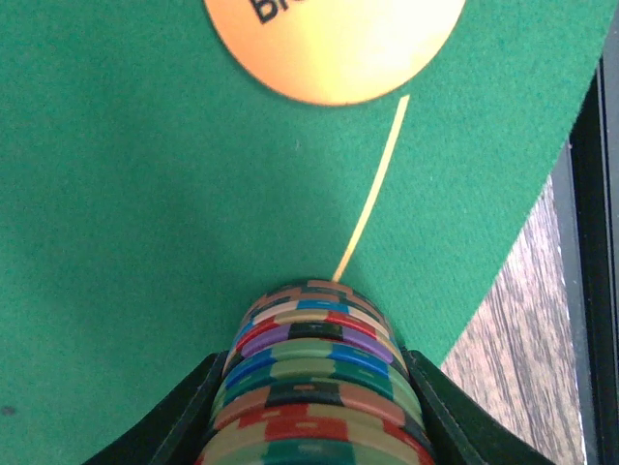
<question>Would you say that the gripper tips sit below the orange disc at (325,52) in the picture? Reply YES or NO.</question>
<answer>YES</answer>
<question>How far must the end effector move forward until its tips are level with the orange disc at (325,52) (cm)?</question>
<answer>0.7</answer>
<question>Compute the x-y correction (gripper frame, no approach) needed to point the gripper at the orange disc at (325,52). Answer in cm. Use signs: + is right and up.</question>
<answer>0.2, 7.3</answer>
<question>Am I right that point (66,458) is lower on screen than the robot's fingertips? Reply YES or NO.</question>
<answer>YES</answer>
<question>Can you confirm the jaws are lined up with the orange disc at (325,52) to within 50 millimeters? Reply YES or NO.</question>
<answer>NO</answer>
